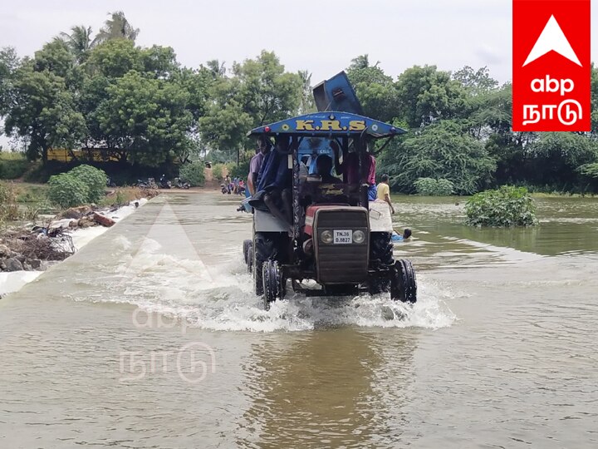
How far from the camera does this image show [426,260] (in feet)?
44.3

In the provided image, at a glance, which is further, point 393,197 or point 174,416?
point 393,197

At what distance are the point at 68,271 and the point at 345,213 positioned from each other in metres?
6.11

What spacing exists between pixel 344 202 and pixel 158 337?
106 inches

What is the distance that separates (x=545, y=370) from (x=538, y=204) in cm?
2894

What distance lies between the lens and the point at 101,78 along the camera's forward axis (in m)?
52.6

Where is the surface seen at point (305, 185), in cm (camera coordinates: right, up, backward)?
(8, 48, -866)

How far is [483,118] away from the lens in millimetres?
47656

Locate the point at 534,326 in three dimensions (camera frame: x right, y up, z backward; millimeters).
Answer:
(2616, -1130, -7953)

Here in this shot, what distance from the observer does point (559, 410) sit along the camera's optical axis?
5.27m

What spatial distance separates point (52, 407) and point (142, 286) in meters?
5.47

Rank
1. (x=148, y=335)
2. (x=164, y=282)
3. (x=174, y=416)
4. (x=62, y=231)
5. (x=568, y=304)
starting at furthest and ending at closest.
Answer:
1. (x=62, y=231)
2. (x=164, y=282)
3. (x=568, y=304)
4. (x=148, y=335)
5. (x=174, y=416)

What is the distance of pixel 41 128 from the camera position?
50969 millimetres

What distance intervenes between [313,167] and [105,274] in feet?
14.1

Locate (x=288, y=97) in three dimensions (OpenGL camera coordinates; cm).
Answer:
(-74, 897, -5069)

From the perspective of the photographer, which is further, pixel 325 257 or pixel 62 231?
pixel 62 231

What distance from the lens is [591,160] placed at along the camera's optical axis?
44531 millimetres

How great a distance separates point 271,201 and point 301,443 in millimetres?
4514

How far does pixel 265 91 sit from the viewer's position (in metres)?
50.5

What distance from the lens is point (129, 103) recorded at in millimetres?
49344

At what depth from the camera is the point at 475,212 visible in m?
20.3

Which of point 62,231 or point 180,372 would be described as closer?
point 180,372

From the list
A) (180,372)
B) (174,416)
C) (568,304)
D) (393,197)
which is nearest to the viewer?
(174,416)
